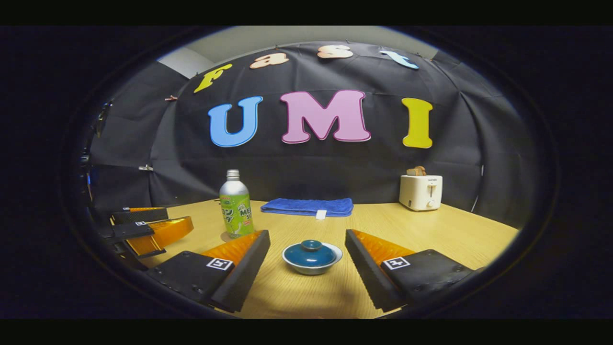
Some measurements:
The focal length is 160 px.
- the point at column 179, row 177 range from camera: 57.2 cm.
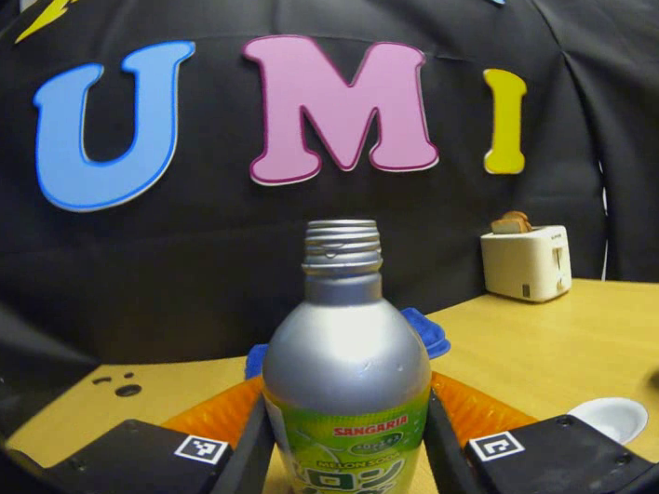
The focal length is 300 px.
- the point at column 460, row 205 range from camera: 58.2 cm.
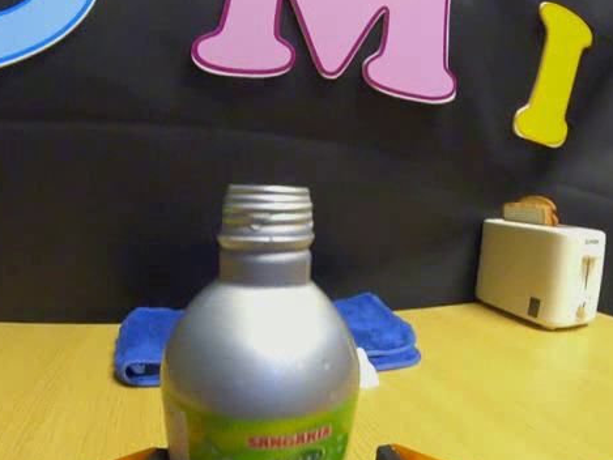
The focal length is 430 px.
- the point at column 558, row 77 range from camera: 60.2 cm.
